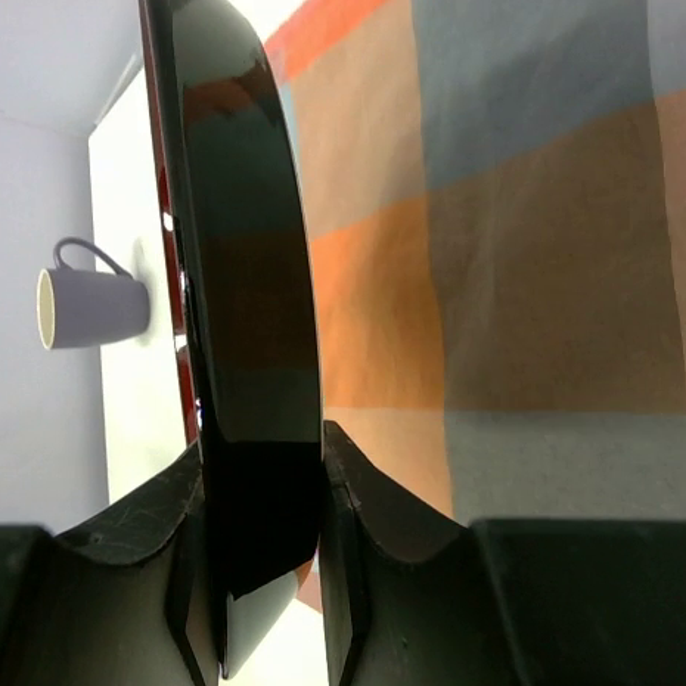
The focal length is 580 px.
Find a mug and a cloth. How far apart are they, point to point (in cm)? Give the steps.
Mug: pixel (87, 307), depth ≈ 58.1 cm
Cloth: pixel (522, 163), depth ≈ 23.3 cm
Offset in the image plane ≈ 28.9 cm
Depth offset = 58.1 - 23.3 = 34.8 cm
Distance = sqrt(offset in the image plane^2 + depth offset^2) = sqrt(28.9^2 + 34.8^2) = 45.2 cm
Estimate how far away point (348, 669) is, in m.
0.08
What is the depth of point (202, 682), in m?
0.09
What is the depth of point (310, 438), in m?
0.11
